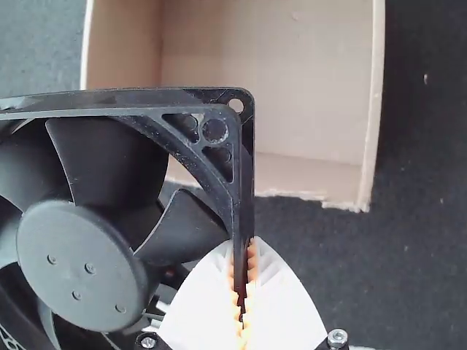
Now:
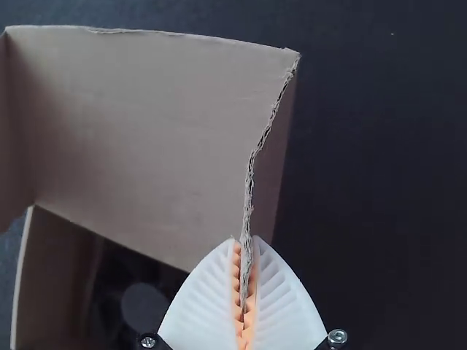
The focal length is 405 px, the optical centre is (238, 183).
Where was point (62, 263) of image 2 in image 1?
[135, 38]
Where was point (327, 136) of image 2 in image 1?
out of view
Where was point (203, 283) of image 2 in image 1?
moved
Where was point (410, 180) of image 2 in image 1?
out of view
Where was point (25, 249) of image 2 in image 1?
[94, 15]
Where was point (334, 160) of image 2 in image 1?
out of view
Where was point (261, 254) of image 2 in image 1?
moved
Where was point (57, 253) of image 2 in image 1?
[129, 25]
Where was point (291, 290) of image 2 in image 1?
moved
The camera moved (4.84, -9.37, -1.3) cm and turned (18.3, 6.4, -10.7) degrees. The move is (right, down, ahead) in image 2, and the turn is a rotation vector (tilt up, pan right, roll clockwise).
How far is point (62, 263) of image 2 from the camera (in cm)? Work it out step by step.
Same point in image 1: (135, 38)
Lens distortion: too large to triangulate
Depth by eye ≈ 27.8 cm
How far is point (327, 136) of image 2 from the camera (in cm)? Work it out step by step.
Same point in image 1: out of view, so can't triangulate
Depth by eye ≈ 29.2 cm
